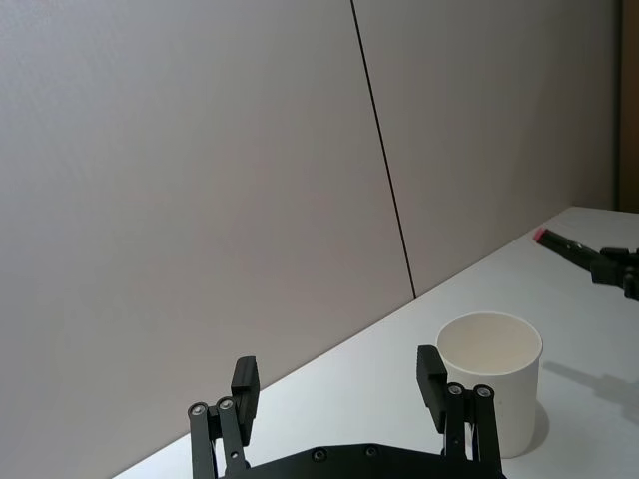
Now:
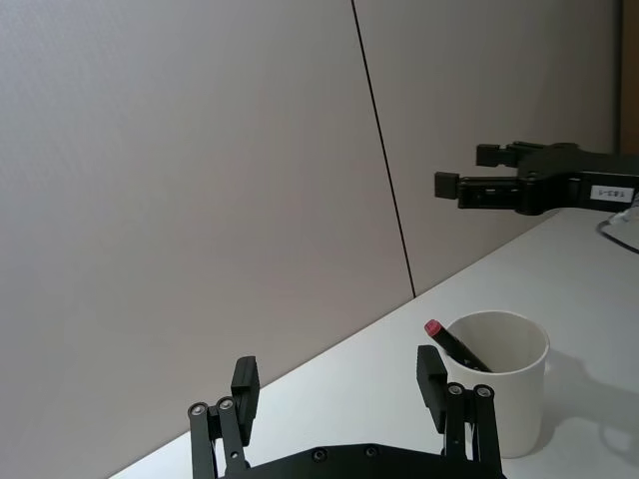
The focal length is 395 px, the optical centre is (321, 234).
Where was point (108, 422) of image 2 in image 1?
[111, 422]
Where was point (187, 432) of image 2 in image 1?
[186, 434]
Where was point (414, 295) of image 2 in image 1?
[415, 296]
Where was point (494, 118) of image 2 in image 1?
[494, 118]
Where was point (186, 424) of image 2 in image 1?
[185, 426]
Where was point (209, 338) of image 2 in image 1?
[210, 339]
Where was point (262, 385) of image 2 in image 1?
[262, 386]
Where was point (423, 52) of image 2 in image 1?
[422, 54]
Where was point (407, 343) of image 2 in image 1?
[407, 344]
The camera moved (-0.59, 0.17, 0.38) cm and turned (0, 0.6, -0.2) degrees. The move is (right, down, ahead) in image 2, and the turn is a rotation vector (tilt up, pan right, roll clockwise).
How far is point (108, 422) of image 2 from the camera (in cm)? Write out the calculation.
Match in image 1: (111, 422)
Lens distortion: small
Without the rotation = (111, 422) rotated by (0, -0.6, 0.2) degrees = (105, 422)
Shift in x = 105 - 108 = -3 px, too small to triangulate
Depth by eye ≈ 45.1 cm
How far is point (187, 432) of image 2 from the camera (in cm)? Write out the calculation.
Match in image 1: (186, 434)
Lens distortion: small
Without the rotation = (186, 434) rotated by (0, -0.6, 0.2) degrees = (181, 434)
Shift in x = 181 - 187 = -6 px, too small to triangulate
Depth by eye ≈ 49.5 cm
